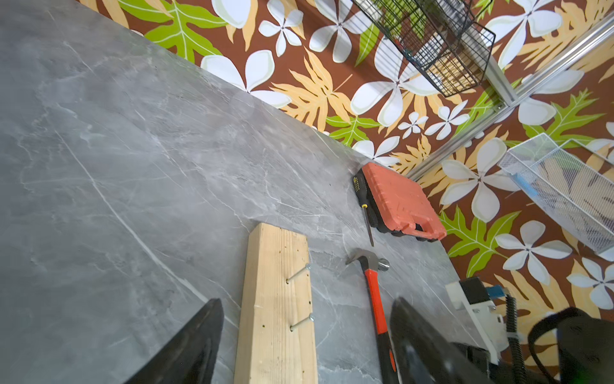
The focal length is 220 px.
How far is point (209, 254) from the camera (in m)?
0.276
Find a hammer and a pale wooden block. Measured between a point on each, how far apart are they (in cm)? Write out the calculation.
Hammer: at (372, 264), depth ≈ 42.8 cm
Pale wooden block: at (276, 352), depth ≈ 22.1 cm
Difference in the image plane ≈ 16.3 cm
Depth difference = 42.8 - 22.1 = 20.7 cm
Straight-line distance = √(difference in the image plane² + depth difference²) = √(16.3² + 20.7²) = 26.3 cm
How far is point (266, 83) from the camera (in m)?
0.555
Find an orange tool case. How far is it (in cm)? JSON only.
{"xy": [401, 213], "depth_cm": 53.2}
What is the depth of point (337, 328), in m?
0.322
